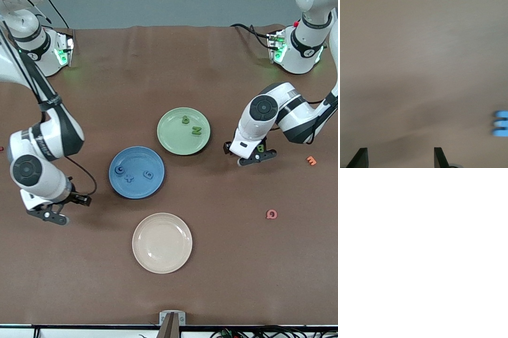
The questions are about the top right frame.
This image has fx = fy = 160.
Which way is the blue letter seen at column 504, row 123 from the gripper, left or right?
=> Right
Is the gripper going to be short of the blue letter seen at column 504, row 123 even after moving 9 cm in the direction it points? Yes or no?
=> No
